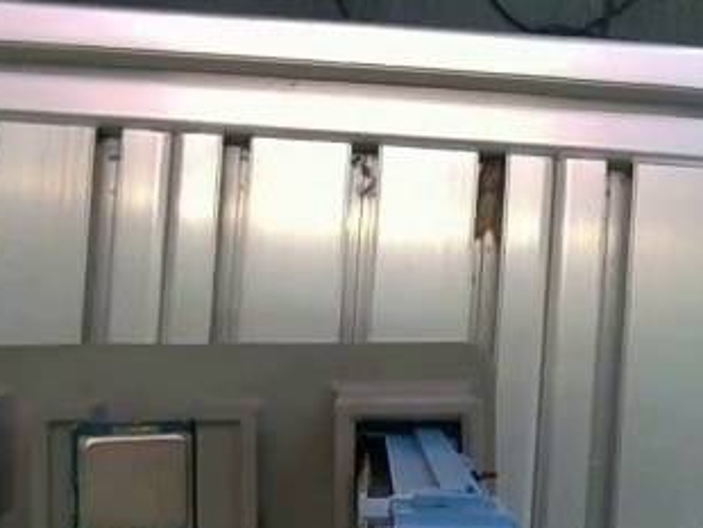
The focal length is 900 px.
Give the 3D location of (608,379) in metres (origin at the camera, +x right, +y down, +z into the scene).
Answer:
(0.081, 0.036, 0.280)

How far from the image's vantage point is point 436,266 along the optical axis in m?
0.28

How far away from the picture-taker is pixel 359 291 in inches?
11.15

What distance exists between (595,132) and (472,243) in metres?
0.05

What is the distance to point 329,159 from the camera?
283 millimetres

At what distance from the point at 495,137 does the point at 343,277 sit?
2.55 inches

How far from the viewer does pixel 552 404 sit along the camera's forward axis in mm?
278

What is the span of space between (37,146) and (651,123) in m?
0.19

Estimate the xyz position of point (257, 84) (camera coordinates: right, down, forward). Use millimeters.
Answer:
(-29, -56, 287)

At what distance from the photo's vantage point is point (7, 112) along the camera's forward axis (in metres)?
0.29

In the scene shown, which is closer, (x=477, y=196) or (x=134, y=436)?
(x=134, y=436)

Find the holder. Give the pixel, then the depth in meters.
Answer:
(270, 372), 0.269 meters

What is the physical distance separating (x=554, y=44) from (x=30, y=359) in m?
0.19

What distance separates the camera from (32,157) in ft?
0.93

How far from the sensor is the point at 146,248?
283mm

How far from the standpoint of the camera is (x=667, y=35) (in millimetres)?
1137

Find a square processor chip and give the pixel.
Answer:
(134,486)

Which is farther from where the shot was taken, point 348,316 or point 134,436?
point 348,316
